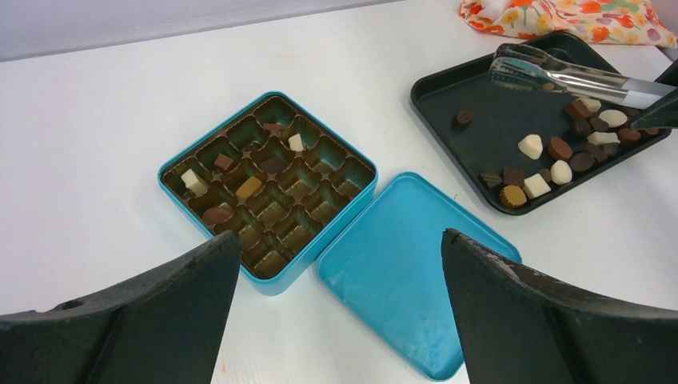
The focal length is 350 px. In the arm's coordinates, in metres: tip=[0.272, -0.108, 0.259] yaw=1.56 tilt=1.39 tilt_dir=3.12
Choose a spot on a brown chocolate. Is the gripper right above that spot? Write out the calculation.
Brown chocolate: pixel (559, 148)
Where the gripper would land: (330, 325)
Gap right in the image ~ 0.314 m
Gap up in the image ~ 0.226 m
Image right, in the arm's axes = (cos(yaw), sin(yaw)) = (cos(1.56), sin(1.56)) = (0.011, 1.000)
Image up, in the arm's axes = (-sin(yaw), cos(yaw)) = (-1.000, 0.011)
Move = gap right * image right + gap up * image up = 0.314 * (0.011, 1.000) + 0.226 * (-1.000, 0.011) = (-0.223, 0.316) m
New position = tip + move = (0.272, -0.108) + (-0.223, 0.316) = (0.049, 0.208) m
Distance to move = sqrt((-0.223)**2 + 0.316**2) = 0.387 m
Lined up (within 0.02 m)? 0.387 >= 0.02, so no
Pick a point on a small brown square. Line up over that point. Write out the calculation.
Small brown square: pixel (225, 162)
Where the gripper would land: (330, 325)
Gap right in the image ~ -0.126 m
Gap up in the image ~ 0.173 m
Image right, in the arm's axes = (cos(yaw), sin(yaw)) = (cos(1.56), sin(1.56)) = (0.011, 1.000)
Image up, in the arm's axes = (-sin(yaw), cos(yaw)) = (-1.000, 0.011)
Move = gap right * image right + gap up * image up = -0.126 * (0.011, 1.000) + 0.173 * (-1.000, 0.011) = (-0.174, -0.124) m
New position = tip + move = (0.272, -0.108) + (-0.174, -0.124) = (0.098, -0.232) m
Distance to move = sqrt((-0.174)**2 + (-0.124)**2) = 0.214 m
Lined up before the move (within 0.02 m)? 0.214 >= 0.02, so no
